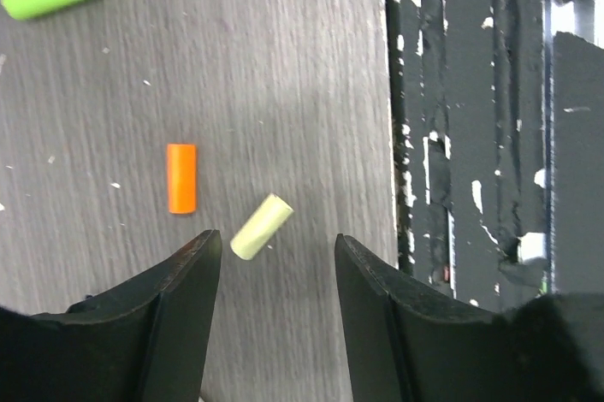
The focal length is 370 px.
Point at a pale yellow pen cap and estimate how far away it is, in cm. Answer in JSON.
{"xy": [272, 213], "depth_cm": 16.1}
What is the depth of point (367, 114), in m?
0.160
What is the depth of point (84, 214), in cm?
17.5
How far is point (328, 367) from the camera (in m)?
0.176
